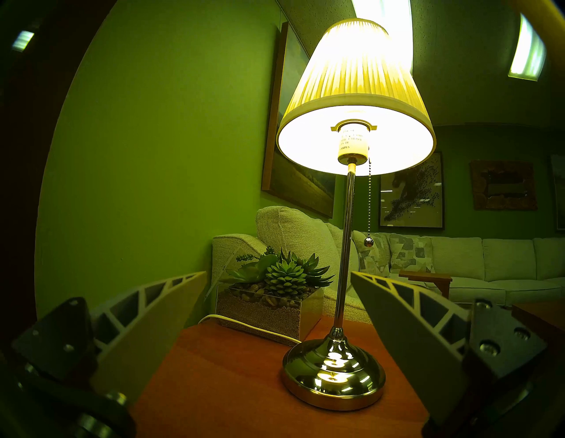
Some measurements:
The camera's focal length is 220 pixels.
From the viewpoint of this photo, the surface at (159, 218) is 67.3 cm away.
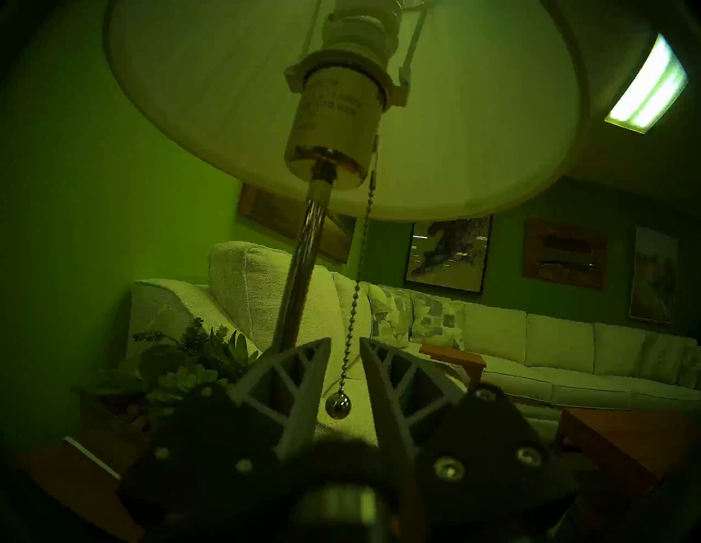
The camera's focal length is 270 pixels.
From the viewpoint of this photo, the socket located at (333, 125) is 12.2 cm away.
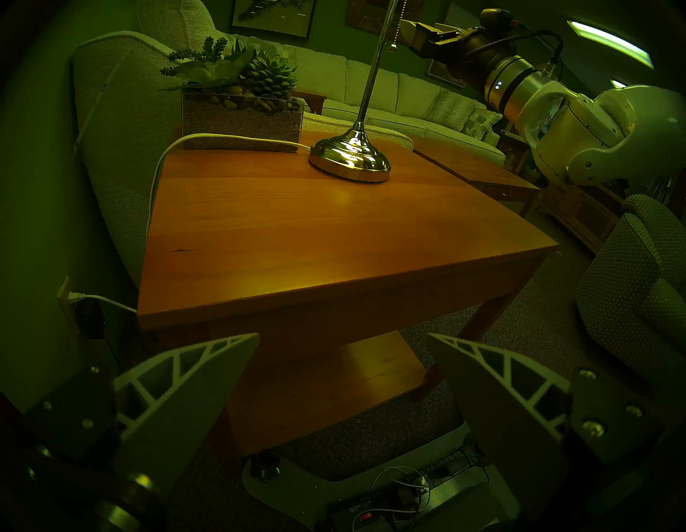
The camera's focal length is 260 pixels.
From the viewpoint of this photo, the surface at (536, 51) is 285.9 cm away.
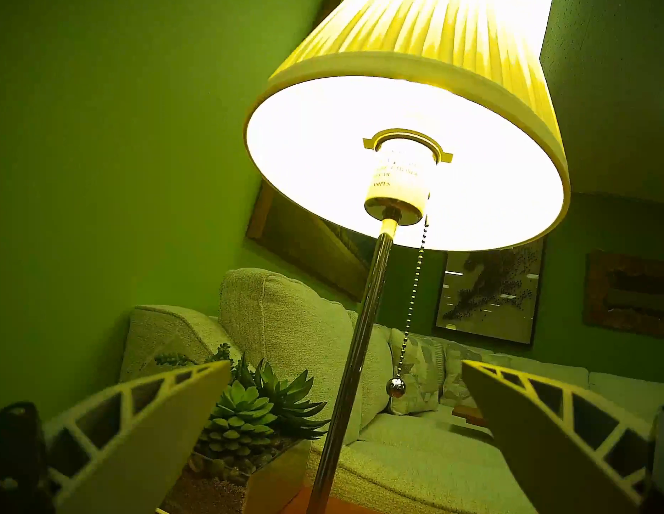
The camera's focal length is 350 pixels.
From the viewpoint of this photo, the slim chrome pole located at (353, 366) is 22.8 cm away.
